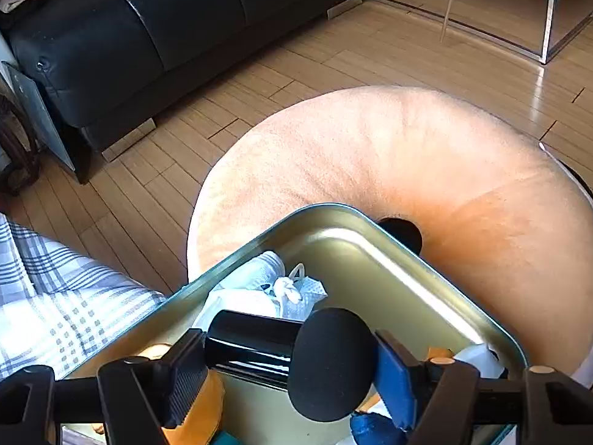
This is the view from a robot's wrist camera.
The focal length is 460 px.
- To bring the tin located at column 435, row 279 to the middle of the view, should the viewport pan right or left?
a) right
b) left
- a)
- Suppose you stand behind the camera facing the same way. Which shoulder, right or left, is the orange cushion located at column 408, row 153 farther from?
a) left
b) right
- a)
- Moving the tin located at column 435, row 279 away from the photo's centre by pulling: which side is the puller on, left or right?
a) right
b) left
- a)
